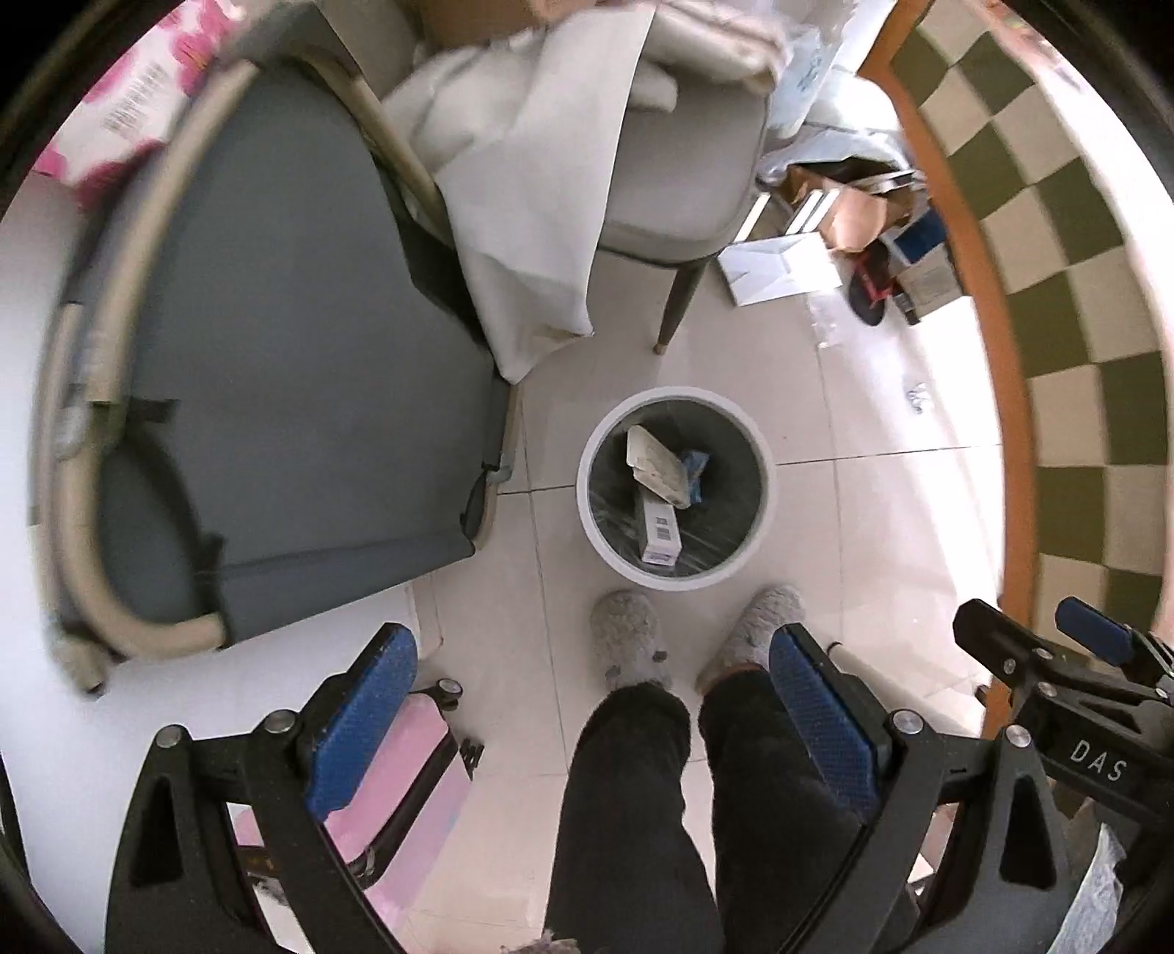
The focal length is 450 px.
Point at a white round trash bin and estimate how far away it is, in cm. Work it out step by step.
Location: (723, 528)
Opposite edges: (675, 387), (675, 591)
Apparent size = 591 - 387 = 204 px
Actual size ≈ 24.7 cm
Depth = focal length · actual size / apparent size = 450 · 24.7 / 204 = 54.5 cm
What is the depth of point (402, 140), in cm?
26.6
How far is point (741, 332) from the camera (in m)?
0.786
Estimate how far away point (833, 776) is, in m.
0.070
